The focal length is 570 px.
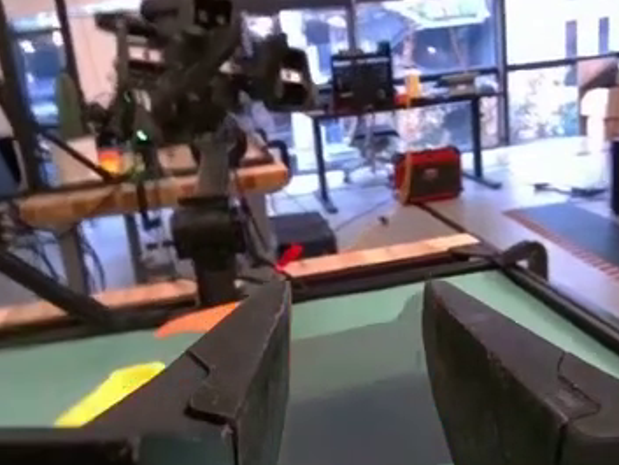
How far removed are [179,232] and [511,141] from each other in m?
4.495

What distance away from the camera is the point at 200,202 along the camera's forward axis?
0.676 metres

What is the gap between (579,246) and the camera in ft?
9.534

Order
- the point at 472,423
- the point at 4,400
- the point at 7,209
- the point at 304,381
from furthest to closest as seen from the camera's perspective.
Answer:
the point at 7,209
the point at 4,400
the point at 304,381
the point at 472,423

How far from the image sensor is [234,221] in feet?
2.200

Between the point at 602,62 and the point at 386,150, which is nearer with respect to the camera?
the point at 386,150

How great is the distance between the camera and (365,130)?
393.8cm

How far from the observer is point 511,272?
709 millimetres

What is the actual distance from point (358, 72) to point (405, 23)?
1102 mm

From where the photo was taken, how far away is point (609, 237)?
2.994 metres

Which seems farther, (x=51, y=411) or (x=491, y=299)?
(x=491, y=299)

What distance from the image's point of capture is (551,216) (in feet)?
11.180

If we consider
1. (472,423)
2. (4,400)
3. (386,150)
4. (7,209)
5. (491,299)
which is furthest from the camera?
(386,150)

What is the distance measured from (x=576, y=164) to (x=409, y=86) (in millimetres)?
1417

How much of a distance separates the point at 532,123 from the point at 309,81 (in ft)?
15.003

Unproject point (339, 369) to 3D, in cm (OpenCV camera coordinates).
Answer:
(2.7, 12.3, 52.0)

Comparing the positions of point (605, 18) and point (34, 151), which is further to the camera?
point (605, 18)

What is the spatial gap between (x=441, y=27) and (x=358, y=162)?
1.384m

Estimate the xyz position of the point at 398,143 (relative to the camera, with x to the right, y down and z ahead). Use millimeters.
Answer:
(628, -630, 4002)

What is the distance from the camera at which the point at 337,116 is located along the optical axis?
3652 millimetres

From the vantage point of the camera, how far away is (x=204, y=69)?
477mm

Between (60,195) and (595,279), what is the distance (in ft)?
7.205

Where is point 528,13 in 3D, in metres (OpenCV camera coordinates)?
(1.747, -1.748, 4.474)
